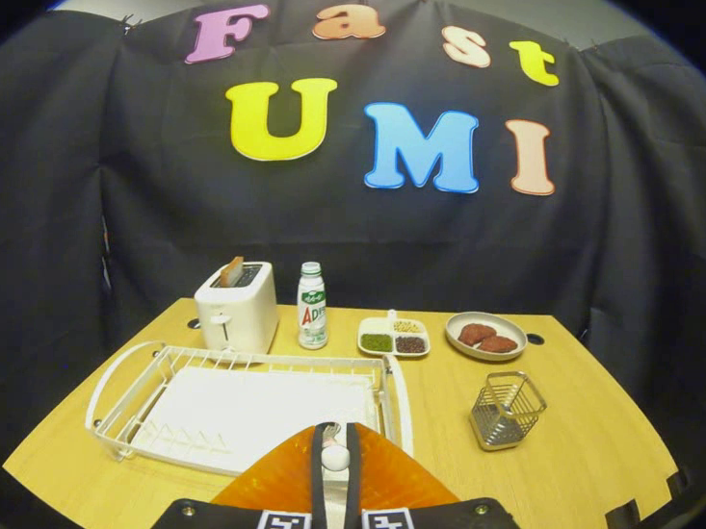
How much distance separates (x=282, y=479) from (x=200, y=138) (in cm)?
99.2

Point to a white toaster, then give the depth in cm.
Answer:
(237, 312), 51.0 cm

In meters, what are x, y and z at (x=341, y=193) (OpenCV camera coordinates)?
(-0.032, -0.237, 0.896)

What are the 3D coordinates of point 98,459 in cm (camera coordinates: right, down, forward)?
(-37.4, 30.9, 25.3)

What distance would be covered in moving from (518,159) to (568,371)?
0.781 meters

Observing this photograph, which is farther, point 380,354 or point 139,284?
point 139,284

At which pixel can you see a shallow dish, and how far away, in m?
(485, 336), 0.661 m

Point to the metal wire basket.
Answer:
[506,411]

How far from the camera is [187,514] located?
0.048 m

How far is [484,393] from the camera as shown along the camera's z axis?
0.390m

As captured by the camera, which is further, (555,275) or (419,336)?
(555,275)

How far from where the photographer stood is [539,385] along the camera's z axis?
49.0cm

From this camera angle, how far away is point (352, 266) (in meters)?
0.945

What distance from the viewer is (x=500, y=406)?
1.108 ft

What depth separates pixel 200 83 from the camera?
75.2cm

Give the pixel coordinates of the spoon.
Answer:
(335, 454)

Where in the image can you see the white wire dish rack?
(244,408)

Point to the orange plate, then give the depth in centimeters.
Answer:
[388,475], 8.5 centimeters

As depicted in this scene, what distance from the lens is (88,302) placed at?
0.730 metres

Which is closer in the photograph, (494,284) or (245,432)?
(245,432)

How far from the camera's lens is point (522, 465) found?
0.306m

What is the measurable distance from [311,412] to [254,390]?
11.0cm

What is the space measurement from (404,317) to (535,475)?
21.17 inches
